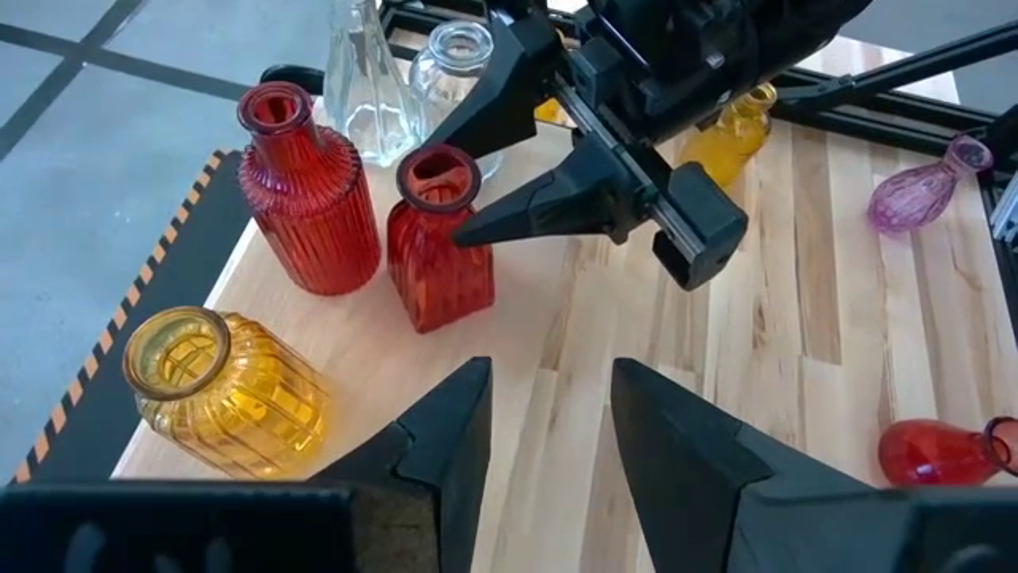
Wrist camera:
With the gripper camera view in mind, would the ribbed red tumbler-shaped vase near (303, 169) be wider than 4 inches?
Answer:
No
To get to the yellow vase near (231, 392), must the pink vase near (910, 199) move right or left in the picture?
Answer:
Left
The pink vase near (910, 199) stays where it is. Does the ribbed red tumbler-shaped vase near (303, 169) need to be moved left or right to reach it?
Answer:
Right
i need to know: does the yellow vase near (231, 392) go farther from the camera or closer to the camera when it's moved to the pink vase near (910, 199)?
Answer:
Farther
